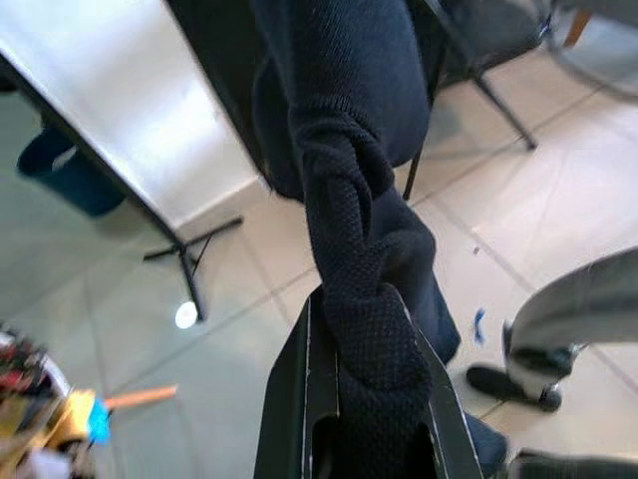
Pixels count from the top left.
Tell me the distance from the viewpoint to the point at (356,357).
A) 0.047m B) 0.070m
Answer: B
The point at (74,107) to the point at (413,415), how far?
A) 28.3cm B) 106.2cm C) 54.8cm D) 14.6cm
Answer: B
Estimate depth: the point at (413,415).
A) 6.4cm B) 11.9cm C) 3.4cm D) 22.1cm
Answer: A
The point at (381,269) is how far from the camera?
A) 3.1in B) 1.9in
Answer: A
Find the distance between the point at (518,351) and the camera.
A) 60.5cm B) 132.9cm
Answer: A
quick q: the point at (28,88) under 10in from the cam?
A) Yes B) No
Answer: B
